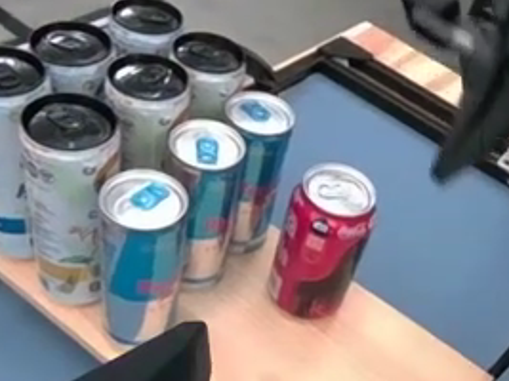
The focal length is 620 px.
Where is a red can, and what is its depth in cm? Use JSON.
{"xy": [325, 240], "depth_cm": 44.8}
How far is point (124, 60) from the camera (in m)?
0.436
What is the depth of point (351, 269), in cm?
48.7
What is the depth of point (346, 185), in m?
0.451
